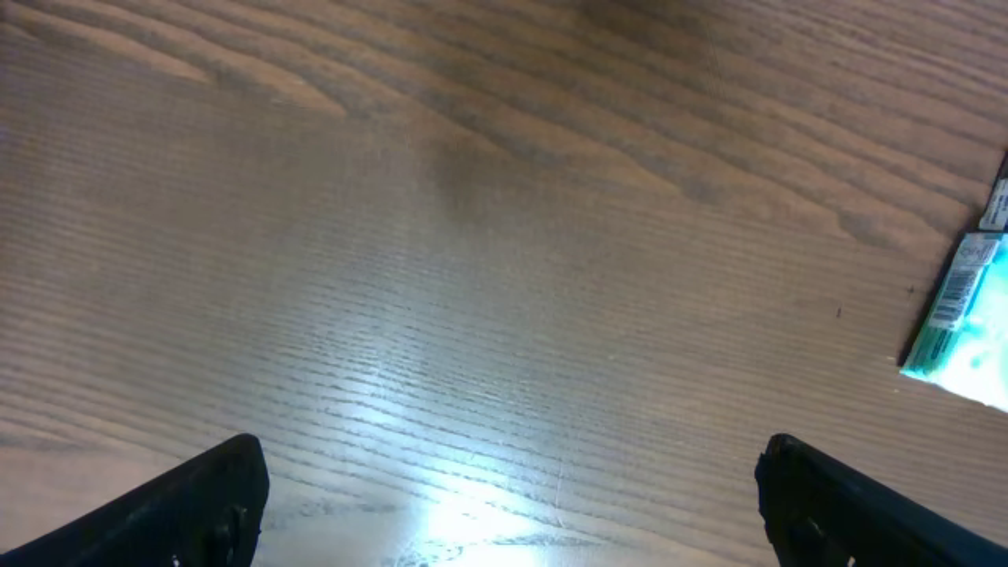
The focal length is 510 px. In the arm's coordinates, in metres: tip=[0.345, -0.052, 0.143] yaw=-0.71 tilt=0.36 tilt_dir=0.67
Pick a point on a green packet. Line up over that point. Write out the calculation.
Green packet: pixel (956, 359)
Where the gripper would land: (483, 321)
Offset right in the image ~ 0.217 m
Offset up in the image ~ -0.014 m
Image right, in the arm's axes = (cos(yaw), sin(yaw)) = (cos(-0.71), sin(-0.71)) = (0.758, -0.652)
Image up, in the arm's axes = (-sin(yaw), cos(yaw)) = (0.652, 0.758)
Move = offset right * image right + offset up * image up = 0.217 * (0.758, -0.652) + (-0.014) * (0.652, 0.758) = (0.155, -0.152) m
Goal = tip + move = (0.345, -0.052) + (0.155, -0.152) = (0.500, -0.204) m
Distance to move = sqrt(0.155**2 + (-0.152)**2) = 0.217 m
Lined up already (within 0.02 m)? 0.217 >= 0.02, so no
